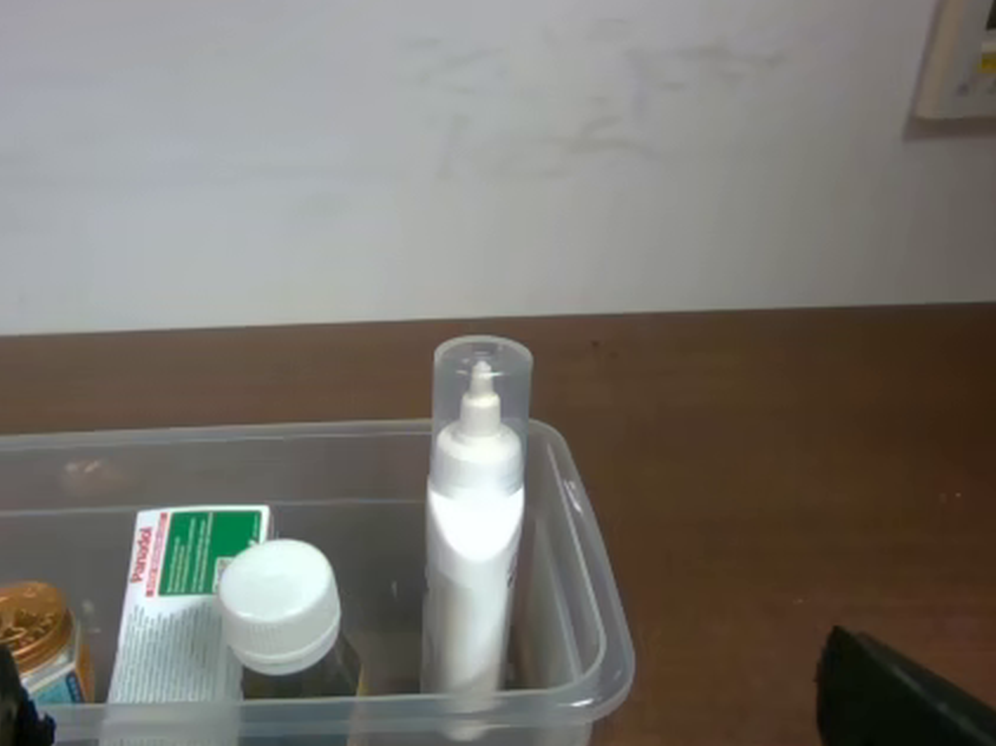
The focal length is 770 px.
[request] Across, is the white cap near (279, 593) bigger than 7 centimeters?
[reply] No
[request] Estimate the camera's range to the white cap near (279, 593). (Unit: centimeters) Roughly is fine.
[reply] 19
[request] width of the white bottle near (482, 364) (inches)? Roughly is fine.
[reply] 1
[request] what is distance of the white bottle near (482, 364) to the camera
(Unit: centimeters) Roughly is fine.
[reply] 23
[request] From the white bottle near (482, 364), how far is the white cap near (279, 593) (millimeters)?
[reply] 92
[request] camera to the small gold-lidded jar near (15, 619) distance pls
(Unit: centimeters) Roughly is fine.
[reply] 28
